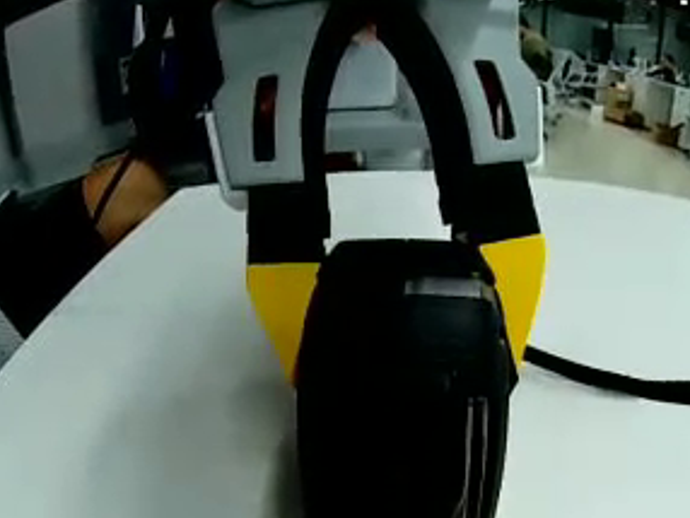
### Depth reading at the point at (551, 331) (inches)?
9.4 in

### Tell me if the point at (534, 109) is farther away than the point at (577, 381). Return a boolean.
False

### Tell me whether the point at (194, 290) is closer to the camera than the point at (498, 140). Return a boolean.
False

